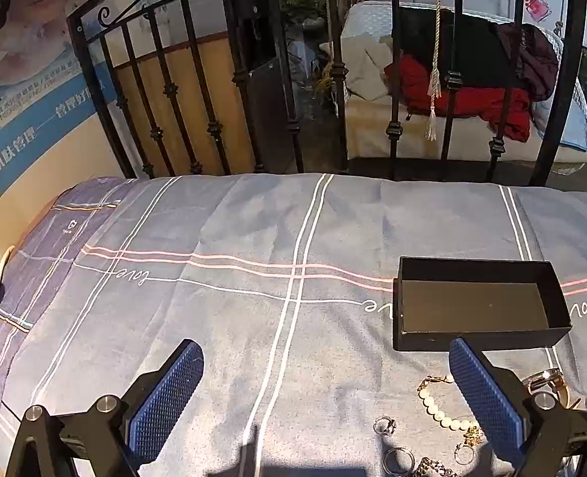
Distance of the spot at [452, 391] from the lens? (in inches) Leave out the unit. 9.3
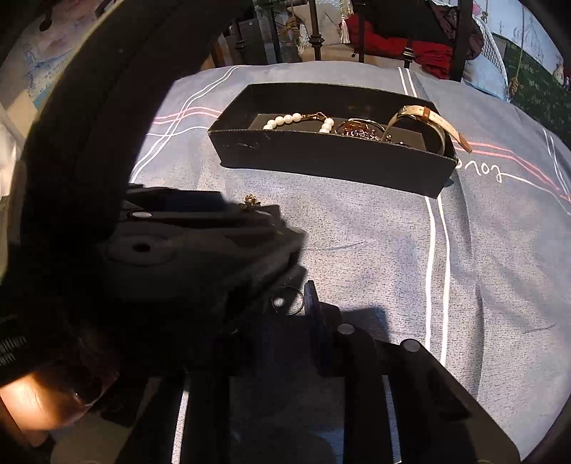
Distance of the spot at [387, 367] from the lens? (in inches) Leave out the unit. 2.5
